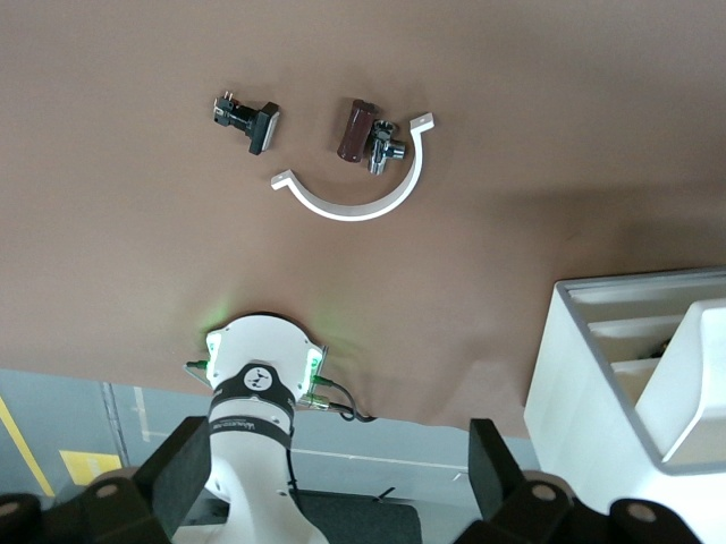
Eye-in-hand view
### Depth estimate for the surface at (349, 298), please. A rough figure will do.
That's 67 cm.

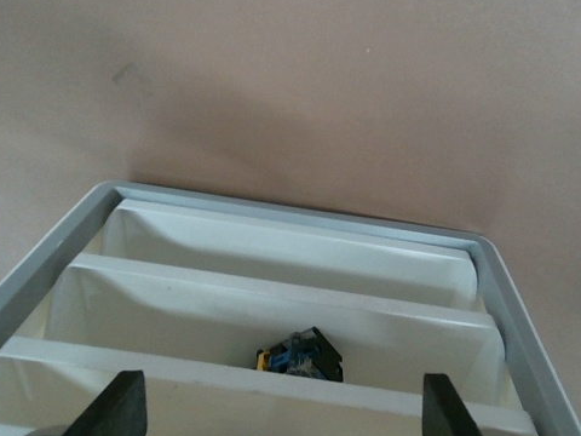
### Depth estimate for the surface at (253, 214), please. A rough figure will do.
That's 34 cm.

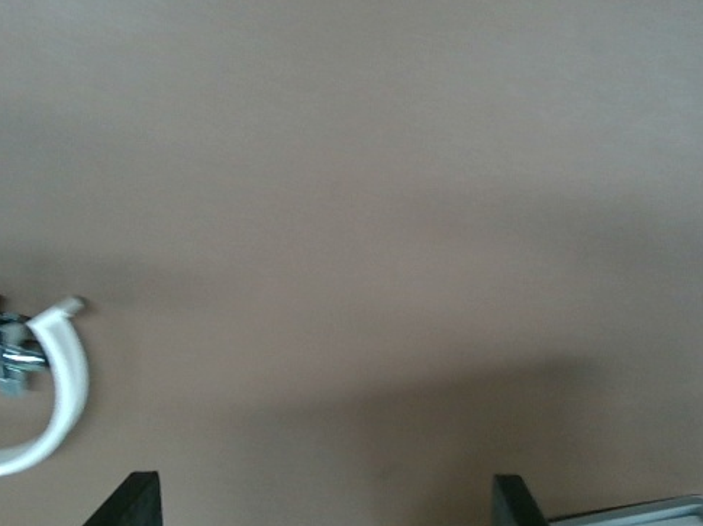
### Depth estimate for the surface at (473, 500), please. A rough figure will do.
That's 46 cm.

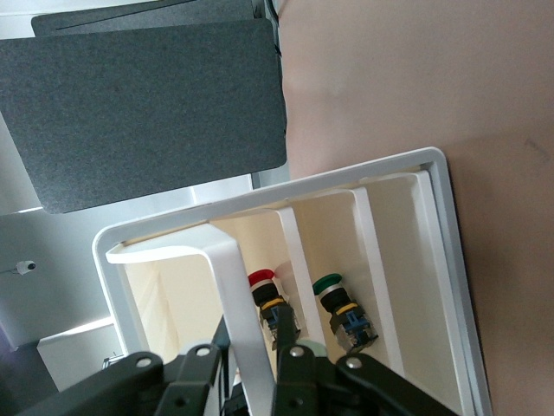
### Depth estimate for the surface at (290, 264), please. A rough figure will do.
That's 27 cm.

